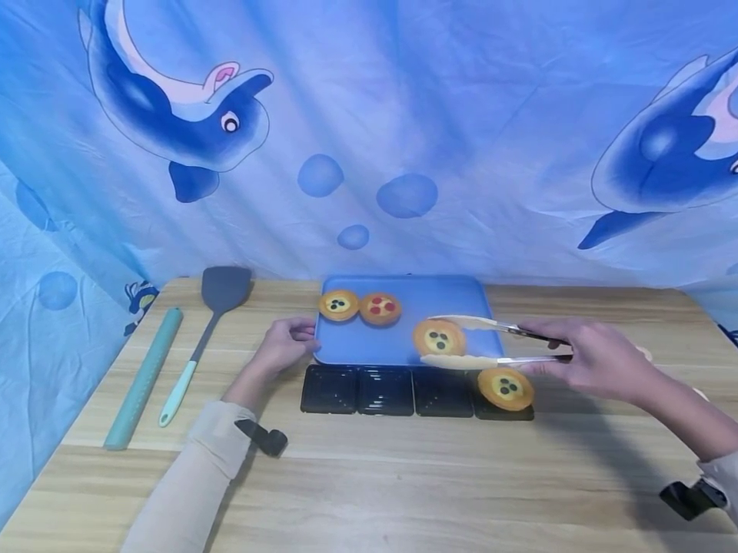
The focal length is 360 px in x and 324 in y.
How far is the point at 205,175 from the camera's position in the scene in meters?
0.516

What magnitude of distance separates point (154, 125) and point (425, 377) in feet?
1.787

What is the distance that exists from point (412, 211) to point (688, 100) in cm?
32.1

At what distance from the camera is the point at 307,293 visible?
694 mm

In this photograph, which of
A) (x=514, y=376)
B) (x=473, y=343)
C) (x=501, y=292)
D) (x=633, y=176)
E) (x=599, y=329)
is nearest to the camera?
(x=599, y=329)

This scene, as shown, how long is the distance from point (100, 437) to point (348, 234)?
1.598 ft

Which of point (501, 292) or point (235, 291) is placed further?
point (501, 292)

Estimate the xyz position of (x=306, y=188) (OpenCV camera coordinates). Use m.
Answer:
(-0.095, -0.147, 0.534)

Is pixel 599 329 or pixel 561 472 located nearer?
pixel 599 329

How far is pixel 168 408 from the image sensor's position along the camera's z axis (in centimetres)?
49.5

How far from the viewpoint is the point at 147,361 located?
541 mm

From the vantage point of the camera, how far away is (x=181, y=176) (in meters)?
0.520

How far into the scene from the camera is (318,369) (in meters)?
0.554

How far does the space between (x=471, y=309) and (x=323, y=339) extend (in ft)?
0.893

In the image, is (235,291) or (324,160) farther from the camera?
(235,291)

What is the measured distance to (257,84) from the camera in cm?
41.5

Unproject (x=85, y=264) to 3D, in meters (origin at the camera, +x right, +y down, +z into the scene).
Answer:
(-0.429, -0.020, 0.516)

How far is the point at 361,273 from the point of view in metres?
0.707

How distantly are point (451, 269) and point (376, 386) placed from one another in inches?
10.98

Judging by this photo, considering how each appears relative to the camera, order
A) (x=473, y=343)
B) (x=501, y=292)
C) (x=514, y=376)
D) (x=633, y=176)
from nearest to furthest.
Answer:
(x=633, y=176) < (x=514, y=376) < (x=473, y=343) < (x=501, y=292)

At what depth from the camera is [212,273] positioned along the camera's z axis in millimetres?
662

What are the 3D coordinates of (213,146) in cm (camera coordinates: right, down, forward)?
(-20.9, -19.4, 46.9)

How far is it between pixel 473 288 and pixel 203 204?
50.5 cm
